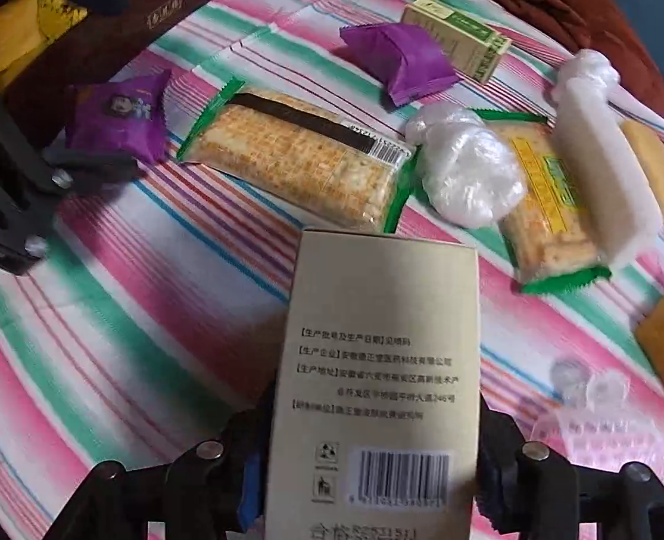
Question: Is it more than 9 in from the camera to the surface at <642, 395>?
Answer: no

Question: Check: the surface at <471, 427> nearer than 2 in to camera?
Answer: no

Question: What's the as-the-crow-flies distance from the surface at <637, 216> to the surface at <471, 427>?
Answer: The distance of the surface at <637, 216> from the surface at <471, 427> is about 4.9 in.

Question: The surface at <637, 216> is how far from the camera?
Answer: Looking through the camera, the surface at <637, 216> is about 4.6 in away.

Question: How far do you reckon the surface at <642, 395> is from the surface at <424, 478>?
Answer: The real-world distance between the surface at <642, 395> and the surface at <424, 478> is approximately 6.0 in.

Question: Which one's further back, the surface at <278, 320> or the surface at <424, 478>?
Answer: Of the surface at <278, 320> and the surface at <424, 478>, the camera is farther from the surface at <278, 320>.

